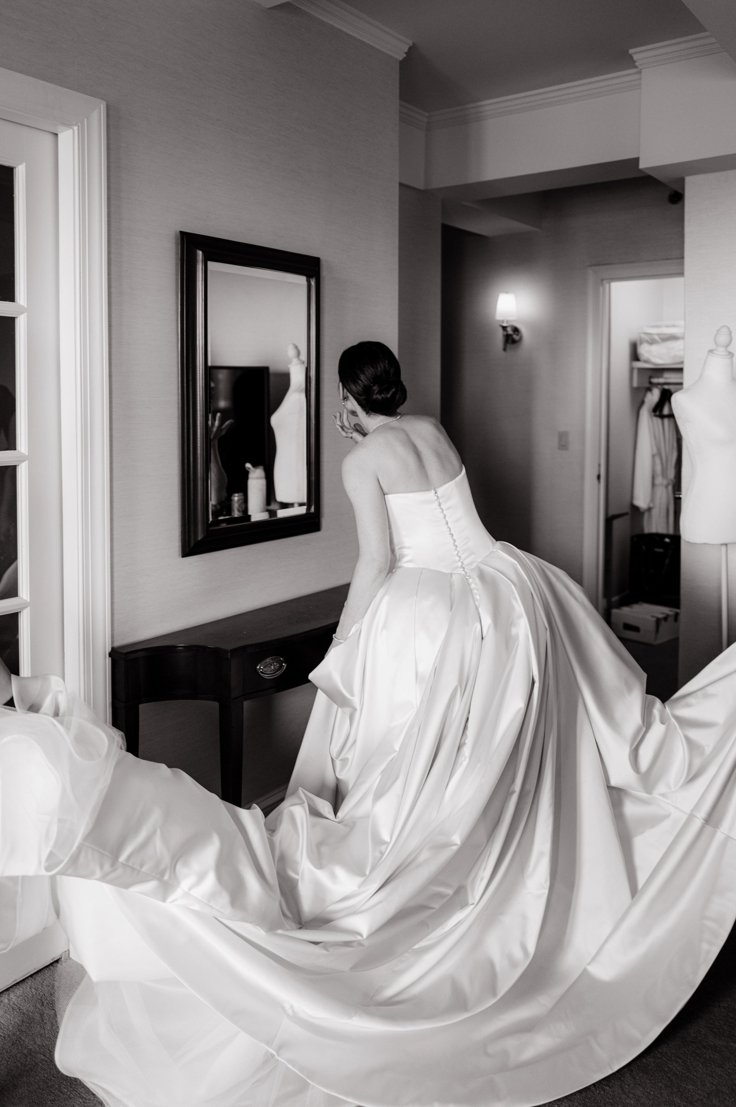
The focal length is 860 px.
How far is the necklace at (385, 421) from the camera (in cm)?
250.0
